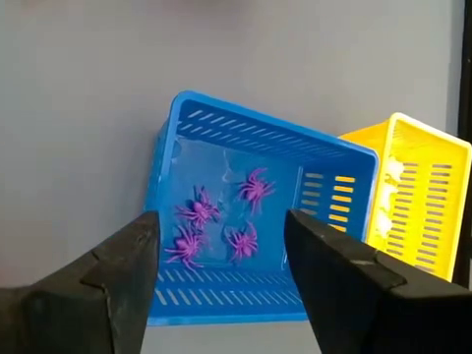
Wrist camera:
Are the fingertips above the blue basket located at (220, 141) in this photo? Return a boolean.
False
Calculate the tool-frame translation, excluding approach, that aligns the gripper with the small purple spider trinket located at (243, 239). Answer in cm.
Right by 2.8 centimetres and down by 6.9 centimetres
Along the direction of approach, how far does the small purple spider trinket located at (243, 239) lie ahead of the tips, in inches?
Approx. 4.2 inches
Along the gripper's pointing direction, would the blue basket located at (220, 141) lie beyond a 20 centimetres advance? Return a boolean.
False
